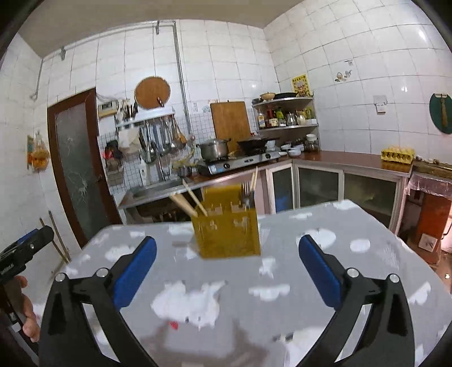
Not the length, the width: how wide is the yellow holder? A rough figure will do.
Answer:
approx. 6 inches
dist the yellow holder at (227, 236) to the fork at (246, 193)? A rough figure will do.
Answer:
approx. 5 inches
